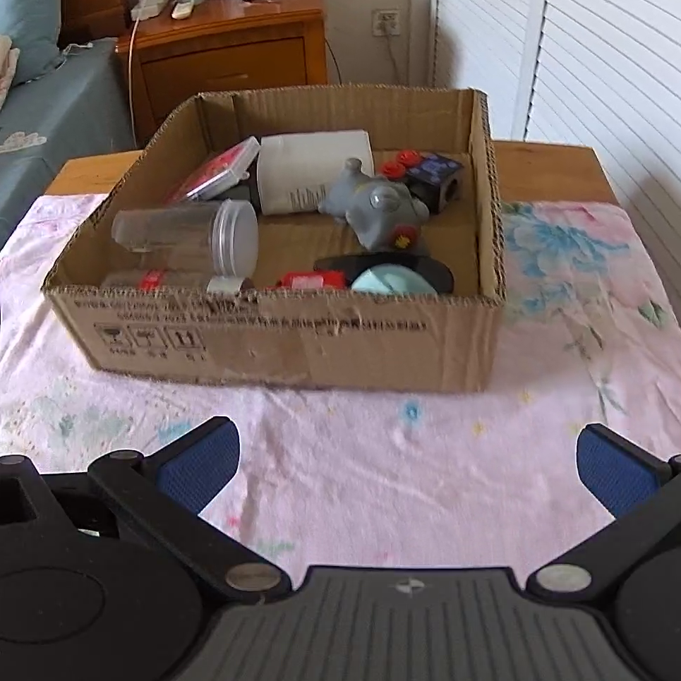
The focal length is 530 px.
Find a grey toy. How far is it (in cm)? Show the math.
Location: (382, 212)
Edges: (359, 240), (395, 183)
Size in pixels = √((395 − 359)² + (240 − 183)²) = 67 px
Real size ≈ 4.1 cm
Distance = focal length × real size / size in pixels = 530 × 4.1 / 67 = 32.4 cm
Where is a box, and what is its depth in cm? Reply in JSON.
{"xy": [284, 336], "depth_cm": 25.7}
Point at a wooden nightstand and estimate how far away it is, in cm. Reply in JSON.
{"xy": [233, 44], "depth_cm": 100.1}
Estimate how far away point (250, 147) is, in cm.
35.5
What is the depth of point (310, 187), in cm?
35.8
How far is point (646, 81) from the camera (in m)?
0.490
